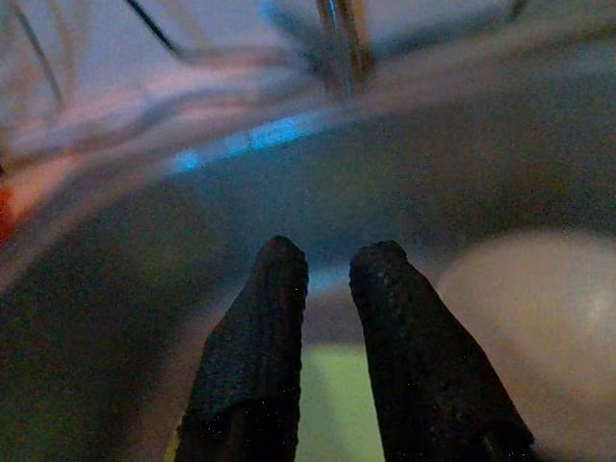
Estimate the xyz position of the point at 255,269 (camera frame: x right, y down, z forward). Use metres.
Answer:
(-0.011, 0.010, 0.088)

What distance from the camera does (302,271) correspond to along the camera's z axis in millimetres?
88

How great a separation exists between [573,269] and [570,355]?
7.1cm

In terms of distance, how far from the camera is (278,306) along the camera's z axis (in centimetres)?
7.0

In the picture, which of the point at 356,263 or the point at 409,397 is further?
the point at 356,263

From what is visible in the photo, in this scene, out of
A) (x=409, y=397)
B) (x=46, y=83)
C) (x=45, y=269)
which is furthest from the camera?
(x=46, y=83)

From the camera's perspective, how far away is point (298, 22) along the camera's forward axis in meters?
0.276

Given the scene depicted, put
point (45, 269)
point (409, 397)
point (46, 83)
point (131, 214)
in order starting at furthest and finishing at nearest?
1. point (46, 83)
2. point (131, 214)
3. point (45, 269)
4. point (409, 397)

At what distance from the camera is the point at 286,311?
7.0 centimetres

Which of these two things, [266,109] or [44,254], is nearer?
[44,254]

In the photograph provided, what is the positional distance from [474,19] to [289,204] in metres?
0.230

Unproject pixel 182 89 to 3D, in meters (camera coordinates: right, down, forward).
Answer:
(-0.118, -0.135, 0.380)

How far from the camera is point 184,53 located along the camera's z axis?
36.4cm

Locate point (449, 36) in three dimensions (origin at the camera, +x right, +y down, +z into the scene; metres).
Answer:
(0.132, -0.170, 0.342)

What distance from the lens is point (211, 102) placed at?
378mm

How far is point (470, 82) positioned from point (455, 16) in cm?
9.6

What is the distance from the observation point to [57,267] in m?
0.276

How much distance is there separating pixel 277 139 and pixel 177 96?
0.138 meters

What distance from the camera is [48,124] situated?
1.343ft

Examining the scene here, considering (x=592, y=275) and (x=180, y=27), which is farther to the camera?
(x=180, y=27)

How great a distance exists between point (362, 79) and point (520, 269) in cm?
20.2

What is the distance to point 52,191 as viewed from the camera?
1.105 ft

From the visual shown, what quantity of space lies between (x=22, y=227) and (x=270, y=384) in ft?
1.044
